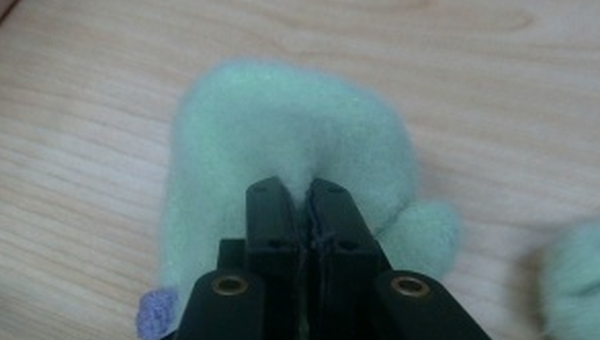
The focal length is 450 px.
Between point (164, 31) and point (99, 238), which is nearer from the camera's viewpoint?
point (99, 238)

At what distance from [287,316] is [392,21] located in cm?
16.8

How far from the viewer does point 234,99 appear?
0.325ft

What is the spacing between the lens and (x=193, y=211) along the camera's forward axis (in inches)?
3.74

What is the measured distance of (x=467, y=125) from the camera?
17.9 centimetres

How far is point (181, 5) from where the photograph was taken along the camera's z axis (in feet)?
0.71

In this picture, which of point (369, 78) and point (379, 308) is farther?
point (369, 78)

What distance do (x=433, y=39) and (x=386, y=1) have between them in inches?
1.20

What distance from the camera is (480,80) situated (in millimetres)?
189

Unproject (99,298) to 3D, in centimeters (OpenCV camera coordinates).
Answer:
(-7.1, 4.5, 14.8)

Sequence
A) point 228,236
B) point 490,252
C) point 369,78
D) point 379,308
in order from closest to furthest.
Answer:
point 379,308, point 228,236, point 490,252, point 369,78

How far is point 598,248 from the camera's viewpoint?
0.15 meters

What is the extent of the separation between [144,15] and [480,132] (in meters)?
0.16

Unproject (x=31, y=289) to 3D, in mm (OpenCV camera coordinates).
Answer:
(-98, 44, 150)

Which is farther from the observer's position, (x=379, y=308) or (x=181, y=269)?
(x=181, y=269)

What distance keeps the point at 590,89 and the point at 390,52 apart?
7.7 cm

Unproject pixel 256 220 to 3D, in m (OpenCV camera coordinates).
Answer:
(-0.008, 0.009, 0.078)

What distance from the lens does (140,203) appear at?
16.6 centimetres

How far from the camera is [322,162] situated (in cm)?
9.7

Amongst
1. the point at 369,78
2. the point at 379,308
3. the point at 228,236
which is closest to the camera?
the point at 379,308

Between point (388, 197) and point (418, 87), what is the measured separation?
0.10m

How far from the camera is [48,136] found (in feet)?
0.60
